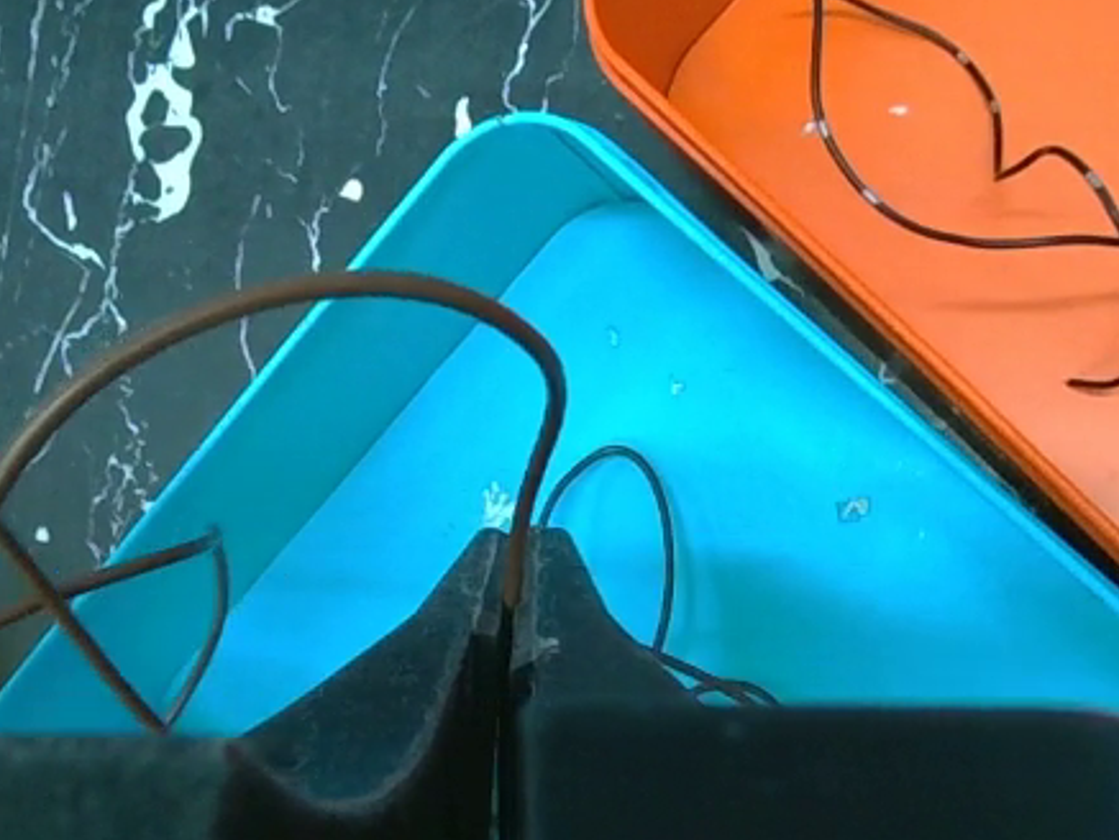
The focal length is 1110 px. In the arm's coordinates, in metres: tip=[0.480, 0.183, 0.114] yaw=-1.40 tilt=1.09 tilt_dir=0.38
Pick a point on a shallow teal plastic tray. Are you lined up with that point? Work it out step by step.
Shallow teal plastic tray: pixel (877, 582)
Going straight down, the gripper lands at: (693, 573)
Error right in the image ≈ 0.037 m
Error up in the image ≈ -0.003 m
Image right, in the arm's axes = (cos(yaw), sin(yaw)) = (cos(-1.40), sin(-1.40)) = (0.170, -0.985)
Image up, in the arm's axes = (-sin(yaw), cos(yaw)) = (0.985, 0.170)
Move = error right × image right + error up × image up = 0.037 × (0.170, -0.985) + (-0.003) × (0.985, 0.170) = (0.003, -0.037) m
New position = tip + move = (0.480, 0.183) + (0.003, -0.037) = (0.483, 0.146) m
Distance to move = √(0.003² + (-0.037)²) = 0.037 m
Lined up (within 0.02 m)? 0.037 ≥ 0.02, so no
